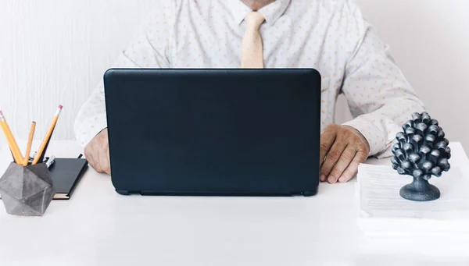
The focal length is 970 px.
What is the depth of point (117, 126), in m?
1.682
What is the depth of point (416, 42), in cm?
281.0
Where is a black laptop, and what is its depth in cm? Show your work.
Pixel: (213, 131)
Opposite edges: (109, 128), (320, 133)
Size in pixels = sqrt((320 - 109)**2 + (133 - 128)**2) = 211 px
True size ~ 36.3 cm
Depth = focal length * true size / size in pixels = 970 * 36.3 / 211 = 166.9 cm
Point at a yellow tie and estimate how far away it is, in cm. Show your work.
Pixel: (252, 42)
Opposite edges: (251, 68), (254, 11)
Size in pixels = sqrt((254 - 251)**2 + (68 - 11)**2) = 57 px
True size ~ 14.3 cm
Depth = focal length * true size / size in pixels = 970 * 14.3 / 57 = 243.4 cm
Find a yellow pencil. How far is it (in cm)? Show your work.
Pixel: (47, 136)
Opposite edges: (34, 164), (61, 105)
Size in pixels = sqrt((61 - 34)**2 + (164 - 105)**2) = 65 px
True size ~ 11.5 cm
Depth = focal length * true size / size in pixels = 970 * 11.5 / 65 = 171.6 cm
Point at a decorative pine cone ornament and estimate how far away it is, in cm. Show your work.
Pixel: (420, 156)
Opposite edges: (420, 200), (423, 112)
Size in pixels = sqrt((423 - 420)**2 + (200 - 112)**2) = 88 px
True size ~ 14.8 cm
Depth = focal length * true size / size in pixels = 970 * 14.8 / 88 = 163.1 cm
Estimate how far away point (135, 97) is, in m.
1.659
